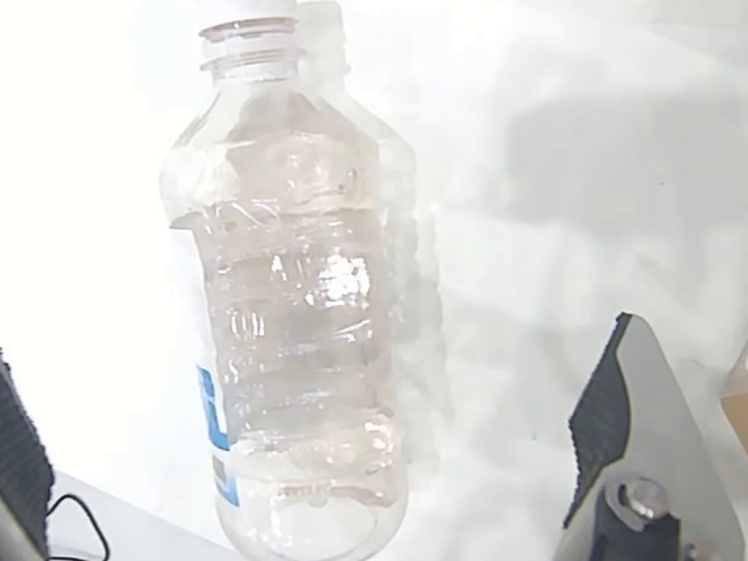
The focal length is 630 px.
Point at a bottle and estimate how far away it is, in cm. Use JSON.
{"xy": [272, 184], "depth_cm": 16.9}
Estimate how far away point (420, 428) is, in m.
0.24
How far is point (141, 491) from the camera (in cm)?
30.5
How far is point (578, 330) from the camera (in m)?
0.21
